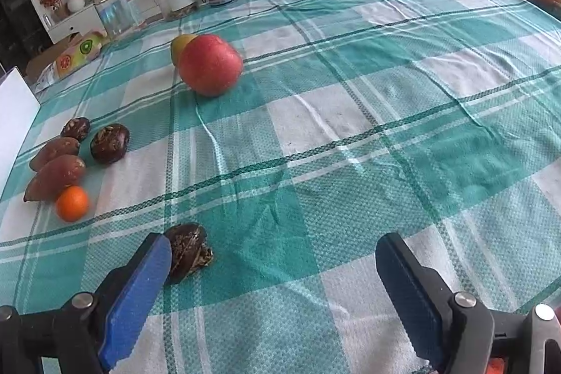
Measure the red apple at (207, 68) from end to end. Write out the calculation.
Actual size ≈ 5.8 cm
Edges: (193, 89), (226, 42)
Size in pixels = √((226 - 193)² + (89 - 42)²) = 57 px
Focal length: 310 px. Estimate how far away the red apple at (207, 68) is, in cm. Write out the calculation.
Depth = focal length · actual size / size in pixels = 310 · 5.8 / 57 = 31.5 cm
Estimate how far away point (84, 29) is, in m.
2.46
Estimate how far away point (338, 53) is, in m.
0.33
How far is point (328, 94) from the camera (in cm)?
28.3
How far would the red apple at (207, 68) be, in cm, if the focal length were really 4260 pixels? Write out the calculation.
Depth = focal length · actual size / size in pixels = 4260 · 5.8 / 57 = 433.5 cm
